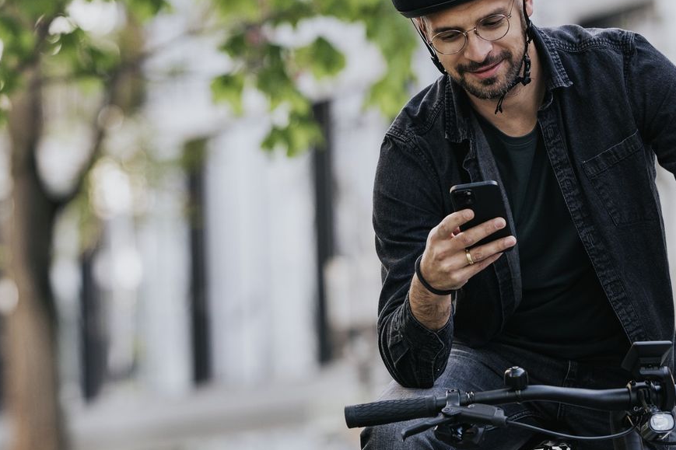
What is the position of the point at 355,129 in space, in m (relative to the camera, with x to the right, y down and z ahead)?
(0.23, -1.21, 50.39)

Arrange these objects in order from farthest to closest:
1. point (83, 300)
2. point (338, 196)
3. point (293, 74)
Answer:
point (83, 300)
point (338, 196)
point (293, 74)

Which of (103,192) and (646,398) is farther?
(103,192)

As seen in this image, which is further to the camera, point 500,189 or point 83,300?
point 83,300

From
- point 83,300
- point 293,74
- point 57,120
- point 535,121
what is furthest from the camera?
point 83,300

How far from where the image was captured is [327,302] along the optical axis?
170 ft

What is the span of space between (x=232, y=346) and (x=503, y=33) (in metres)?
48.7

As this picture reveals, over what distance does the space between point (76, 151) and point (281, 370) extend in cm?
410

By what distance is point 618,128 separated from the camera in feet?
25.8

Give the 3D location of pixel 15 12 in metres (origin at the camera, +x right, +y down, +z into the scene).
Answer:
(-1.33, -0.88, 16.57)

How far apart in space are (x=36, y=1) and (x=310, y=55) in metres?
1.84

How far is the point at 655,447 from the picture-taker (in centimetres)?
736

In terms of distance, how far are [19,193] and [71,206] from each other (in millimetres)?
1746

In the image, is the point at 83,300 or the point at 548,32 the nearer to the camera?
the point at 548,32

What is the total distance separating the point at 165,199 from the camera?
4219 centimetres

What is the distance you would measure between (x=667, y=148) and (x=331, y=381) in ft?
143

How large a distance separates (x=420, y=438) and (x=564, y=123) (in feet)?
2.34

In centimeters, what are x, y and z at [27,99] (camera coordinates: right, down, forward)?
(-244, -98, 3142)

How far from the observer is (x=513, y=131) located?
7979 millimetres

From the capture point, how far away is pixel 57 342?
33904 mm

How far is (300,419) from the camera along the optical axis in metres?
53.3

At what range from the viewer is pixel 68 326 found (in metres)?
62.3

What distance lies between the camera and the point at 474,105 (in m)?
7.96
